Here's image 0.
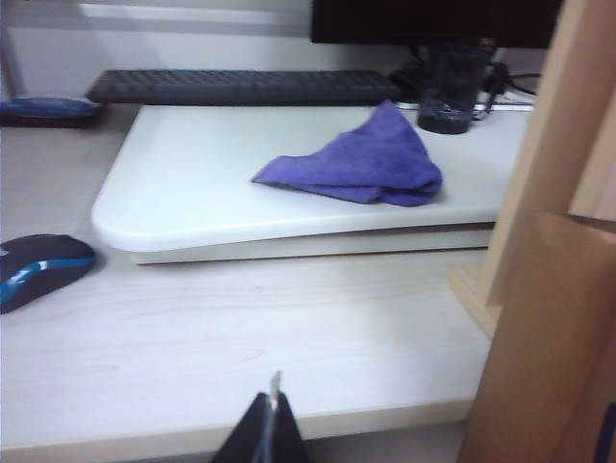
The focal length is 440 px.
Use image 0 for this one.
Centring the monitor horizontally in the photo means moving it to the left.
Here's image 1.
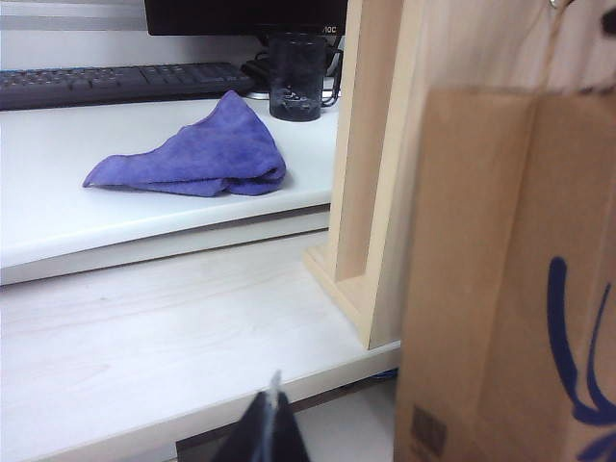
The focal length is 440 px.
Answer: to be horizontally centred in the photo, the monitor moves right.
